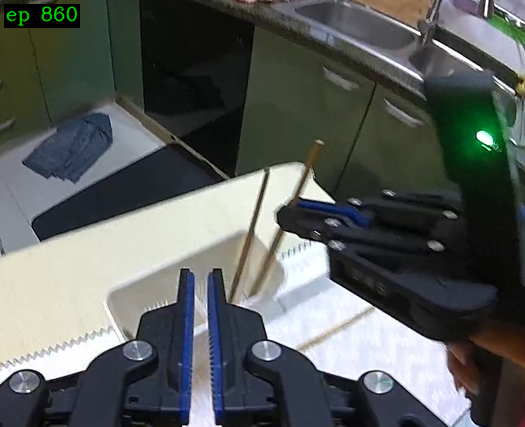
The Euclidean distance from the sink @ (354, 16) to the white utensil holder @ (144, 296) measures 116.1 cm.
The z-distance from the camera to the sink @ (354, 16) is 107.3 cm.
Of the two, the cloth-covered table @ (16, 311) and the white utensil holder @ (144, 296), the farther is the cloth-covered table.
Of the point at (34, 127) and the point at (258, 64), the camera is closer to the point at (258, 64).
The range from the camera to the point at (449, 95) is 11.1 cm.
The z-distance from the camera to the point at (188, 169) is 155.1 cm.
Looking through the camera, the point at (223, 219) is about 51.6 cm away.
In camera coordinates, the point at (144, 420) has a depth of 6.4 cm.
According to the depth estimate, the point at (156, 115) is 158.9 cm from the camera.
